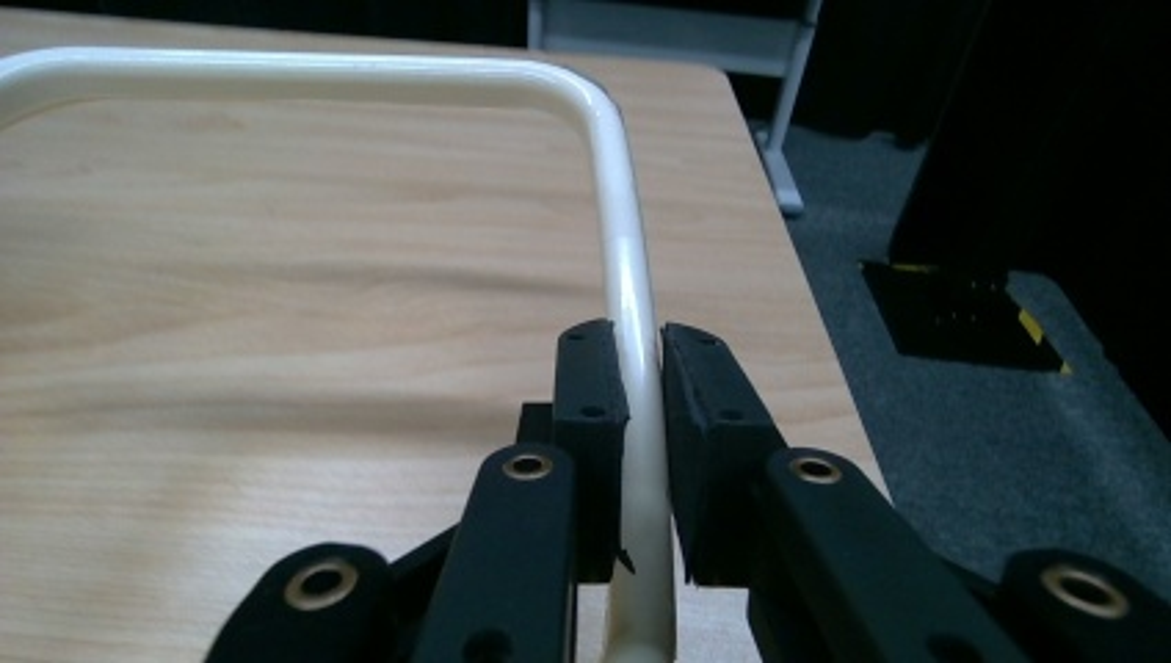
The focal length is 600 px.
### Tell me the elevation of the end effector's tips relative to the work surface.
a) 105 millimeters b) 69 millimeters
b

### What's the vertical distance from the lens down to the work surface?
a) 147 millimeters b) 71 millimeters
a

